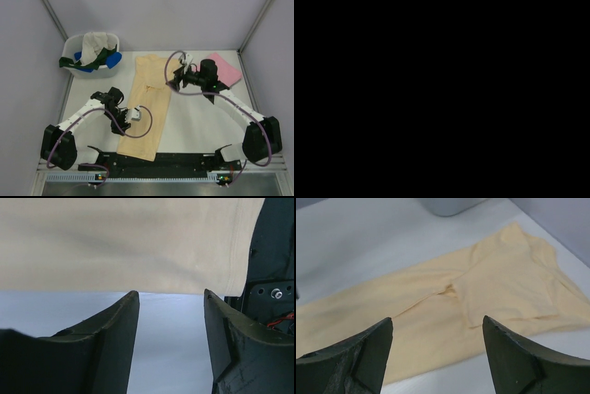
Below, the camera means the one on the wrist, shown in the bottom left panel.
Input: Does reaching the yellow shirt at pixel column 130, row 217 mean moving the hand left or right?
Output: Left.
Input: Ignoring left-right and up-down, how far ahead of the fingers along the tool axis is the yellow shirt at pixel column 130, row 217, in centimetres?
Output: 7.6 cm.
